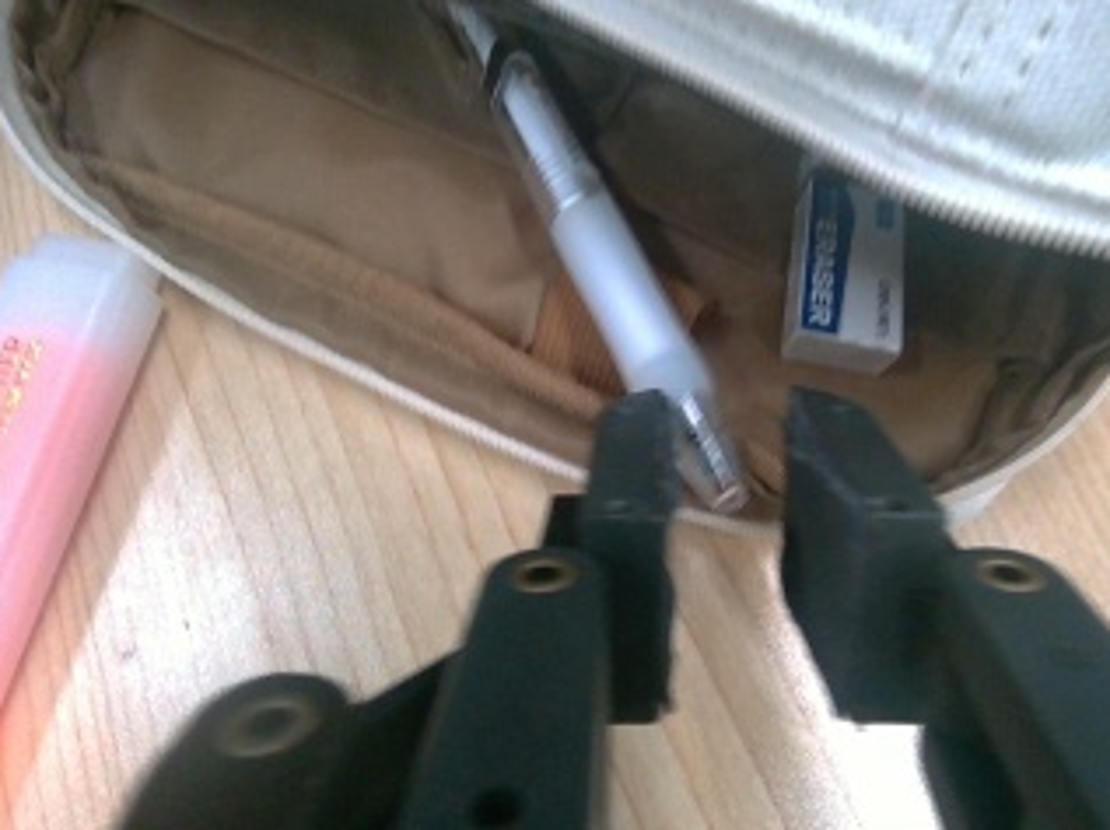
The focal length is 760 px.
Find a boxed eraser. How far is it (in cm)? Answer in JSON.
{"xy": [845, 288], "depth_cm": 12.3}
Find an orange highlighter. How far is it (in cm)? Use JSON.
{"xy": [36, 400], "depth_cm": 12.5}
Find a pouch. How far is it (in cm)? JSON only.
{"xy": [246, 120], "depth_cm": 15.0}
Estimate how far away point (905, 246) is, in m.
0.132
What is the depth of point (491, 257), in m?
0.140
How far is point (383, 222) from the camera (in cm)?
14.3
